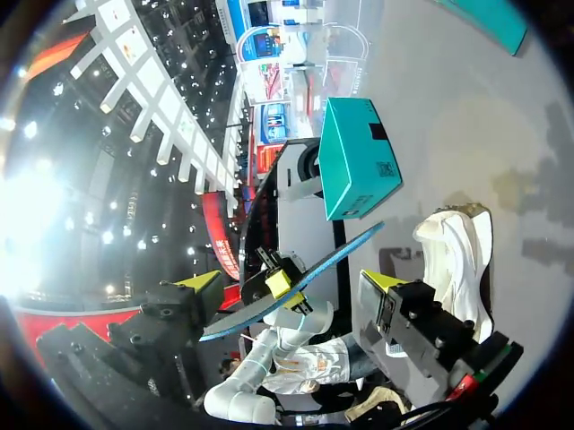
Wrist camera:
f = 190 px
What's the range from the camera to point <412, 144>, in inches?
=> Around 13.5 inches.
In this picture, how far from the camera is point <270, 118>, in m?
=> Around 7.269 meters.
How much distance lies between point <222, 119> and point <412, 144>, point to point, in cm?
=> Around 857.3 centimeters.
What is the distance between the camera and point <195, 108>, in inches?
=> Around 250.3 inches.
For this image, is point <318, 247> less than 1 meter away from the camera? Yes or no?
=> No.
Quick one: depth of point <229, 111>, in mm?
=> Around 7464 millimeters.
